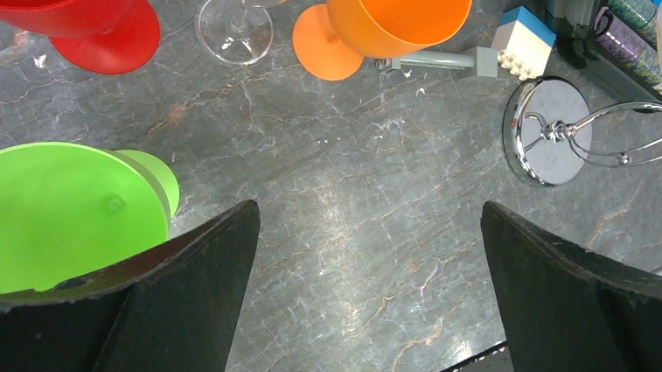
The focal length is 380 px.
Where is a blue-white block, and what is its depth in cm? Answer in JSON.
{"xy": [524, 37], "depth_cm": 43.9}
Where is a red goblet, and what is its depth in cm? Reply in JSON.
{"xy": [70, 6], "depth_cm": 15.8}
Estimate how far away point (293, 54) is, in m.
0.359
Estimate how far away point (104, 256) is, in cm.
21.3
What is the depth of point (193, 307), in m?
0.093
